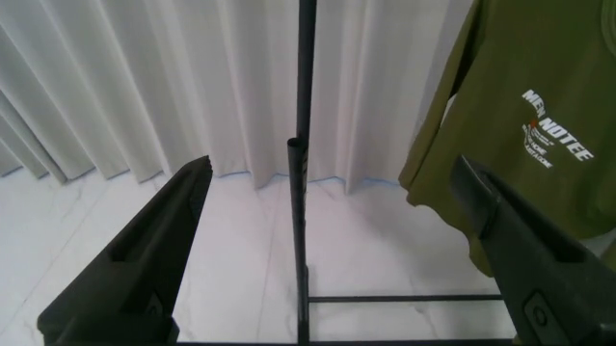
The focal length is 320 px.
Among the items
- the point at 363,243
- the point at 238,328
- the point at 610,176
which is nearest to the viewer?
the point at 610,176

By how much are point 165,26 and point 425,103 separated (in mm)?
941

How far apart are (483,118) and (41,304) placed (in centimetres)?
144.5

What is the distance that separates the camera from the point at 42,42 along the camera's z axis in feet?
3.33

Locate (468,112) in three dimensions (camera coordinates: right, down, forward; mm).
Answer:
(290, -110, 566)

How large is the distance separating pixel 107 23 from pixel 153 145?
1.702 ft

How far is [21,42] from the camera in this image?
1006mm

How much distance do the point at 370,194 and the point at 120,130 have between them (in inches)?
43.15

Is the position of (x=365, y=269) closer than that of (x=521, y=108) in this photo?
No

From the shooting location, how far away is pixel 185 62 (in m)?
1.10

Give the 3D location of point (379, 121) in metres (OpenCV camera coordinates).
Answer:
(0.278, -0.199, 1.220)

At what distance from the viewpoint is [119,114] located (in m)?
1.21

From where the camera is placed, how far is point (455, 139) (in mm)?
608

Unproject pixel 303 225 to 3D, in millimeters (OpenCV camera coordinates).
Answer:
(-9, 98, 587)

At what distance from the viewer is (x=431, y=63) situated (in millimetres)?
1044

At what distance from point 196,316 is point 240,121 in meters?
0.71

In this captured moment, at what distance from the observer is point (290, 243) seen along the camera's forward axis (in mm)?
1243

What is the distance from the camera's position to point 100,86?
3.673 ft

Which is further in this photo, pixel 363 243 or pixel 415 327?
pixel 363 243

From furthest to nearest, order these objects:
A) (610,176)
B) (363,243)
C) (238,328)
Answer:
(363,243) > (238,328) > (610,176)

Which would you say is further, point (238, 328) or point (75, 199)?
point (75, 199)

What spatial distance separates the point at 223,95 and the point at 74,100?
563mm

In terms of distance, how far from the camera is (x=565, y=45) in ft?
1.41
